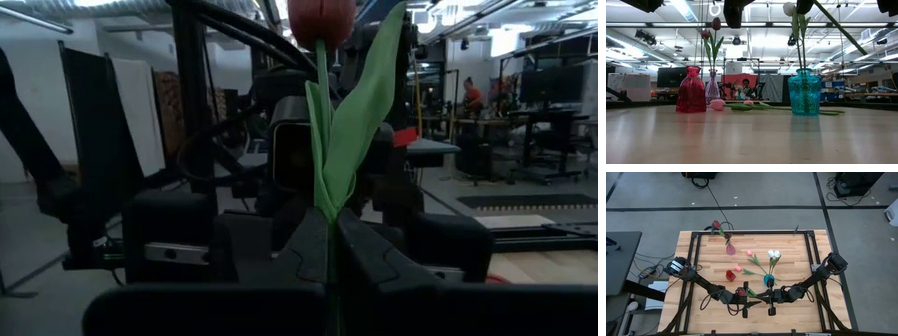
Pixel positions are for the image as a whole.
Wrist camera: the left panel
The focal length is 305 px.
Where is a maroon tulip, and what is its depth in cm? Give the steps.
Location: (322, 19)
Edges: (290, 26), (352, 26)
Size in the image = 352 - 290 = 62 px
Physical size ~ 2.9 cm
Distance = focal length * physical size / size in the image = 305 * 2.9 / 62 = 14.3 cm
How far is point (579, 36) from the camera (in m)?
4.263
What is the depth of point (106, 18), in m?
4.125
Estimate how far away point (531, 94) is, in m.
4.003
